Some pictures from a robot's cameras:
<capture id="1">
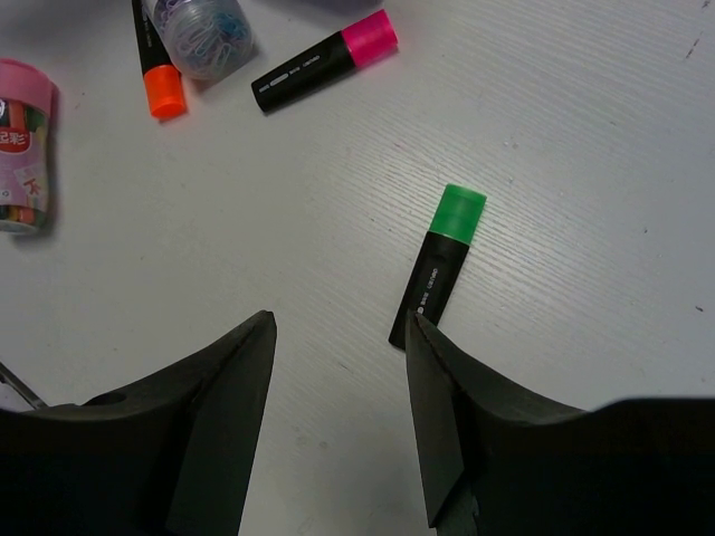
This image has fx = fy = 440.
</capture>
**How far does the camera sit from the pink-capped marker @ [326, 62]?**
29.1 cm

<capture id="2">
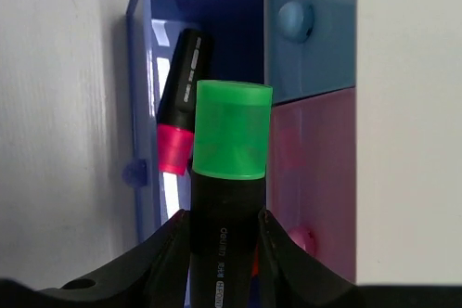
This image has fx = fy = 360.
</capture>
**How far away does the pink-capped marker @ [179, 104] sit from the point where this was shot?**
25.4 cm

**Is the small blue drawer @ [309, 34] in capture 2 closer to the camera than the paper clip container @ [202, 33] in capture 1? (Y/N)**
Y

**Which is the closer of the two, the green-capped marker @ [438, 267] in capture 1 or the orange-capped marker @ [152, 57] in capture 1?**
the green-capped marker

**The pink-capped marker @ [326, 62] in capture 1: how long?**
10.4 cm

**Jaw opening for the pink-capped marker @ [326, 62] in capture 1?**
2.7 cm

